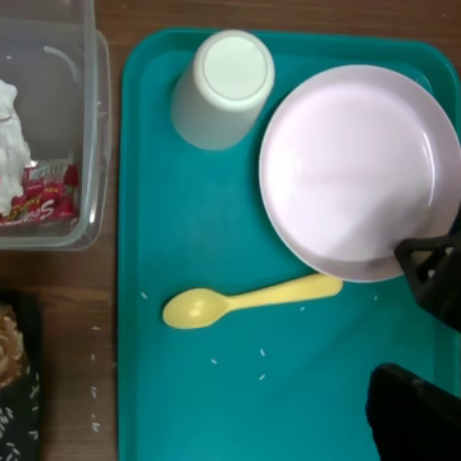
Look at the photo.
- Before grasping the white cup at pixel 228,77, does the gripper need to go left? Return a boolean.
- false
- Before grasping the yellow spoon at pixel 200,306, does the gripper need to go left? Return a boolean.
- false
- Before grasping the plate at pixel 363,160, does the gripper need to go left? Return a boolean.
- false
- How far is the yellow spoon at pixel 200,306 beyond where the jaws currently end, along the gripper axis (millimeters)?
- 216 millimeters forward.
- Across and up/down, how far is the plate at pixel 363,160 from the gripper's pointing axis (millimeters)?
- You'd move 173 millimeters right and 35 millimeters down.
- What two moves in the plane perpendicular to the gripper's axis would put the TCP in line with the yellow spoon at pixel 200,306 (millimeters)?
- It's 24 millimeters right and 138 millimeters down.
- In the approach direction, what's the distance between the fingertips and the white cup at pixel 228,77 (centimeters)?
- That'd be 22.6 centimeters.
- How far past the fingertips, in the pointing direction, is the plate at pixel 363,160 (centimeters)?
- I'd say 29.5 centimeters.
